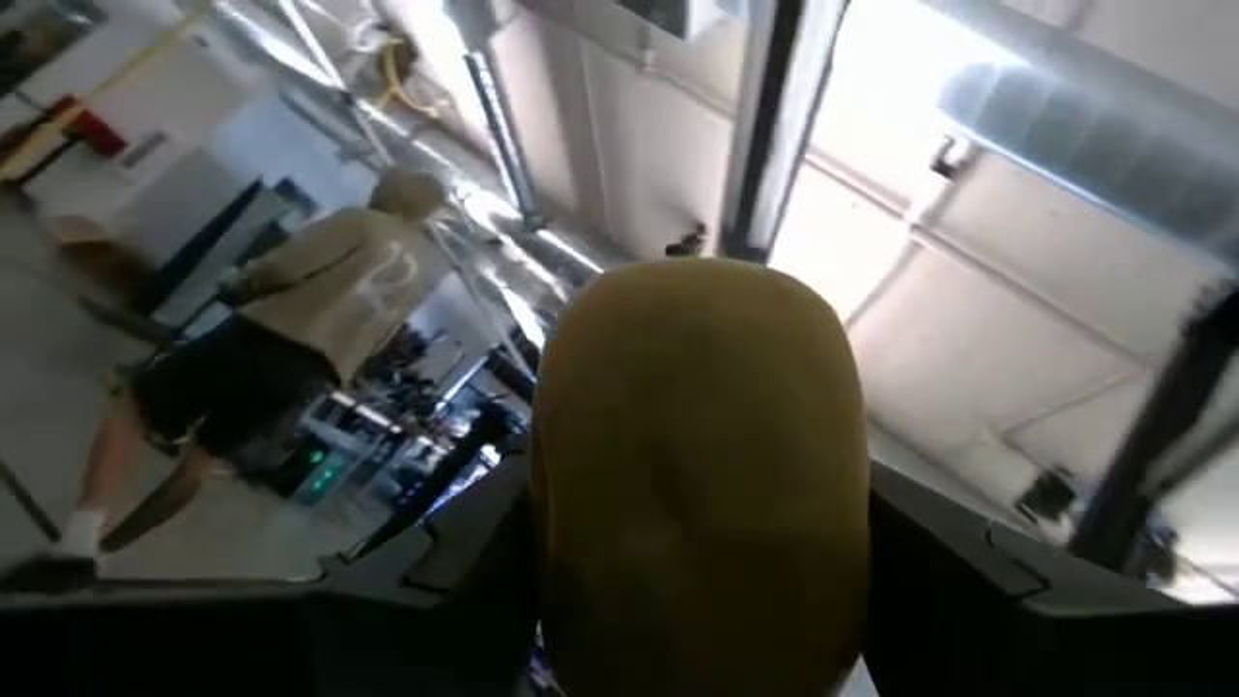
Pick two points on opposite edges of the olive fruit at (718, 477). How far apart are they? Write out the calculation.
Real size ≈ 4.4 cm
Edge pixels: (531, 477), (868, 477)
Apparent size = 868 − 531 = 337 px
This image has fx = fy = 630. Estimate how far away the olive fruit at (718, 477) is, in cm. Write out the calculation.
Depth = focal length × real size ÷ apparent size = 630 × 4.4 ÷ 337 = 8.2 cm
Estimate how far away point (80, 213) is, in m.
5.088
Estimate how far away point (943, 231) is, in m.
2.637
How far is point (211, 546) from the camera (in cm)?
324.1
